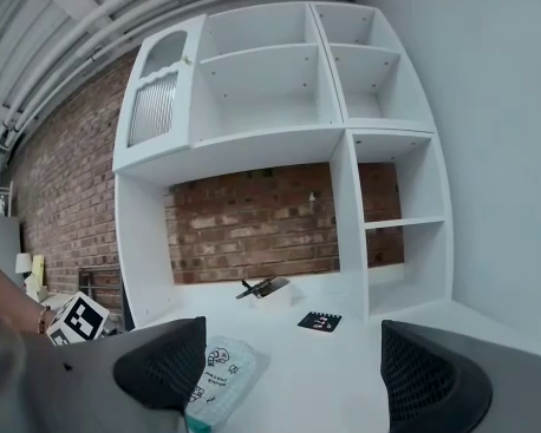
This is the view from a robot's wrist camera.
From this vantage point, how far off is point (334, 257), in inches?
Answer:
27.6
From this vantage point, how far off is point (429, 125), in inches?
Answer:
15.2
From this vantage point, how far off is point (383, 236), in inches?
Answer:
26.7
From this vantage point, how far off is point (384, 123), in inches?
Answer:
15.9
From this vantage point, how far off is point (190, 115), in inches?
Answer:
18.3
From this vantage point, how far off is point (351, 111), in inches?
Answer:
26.1
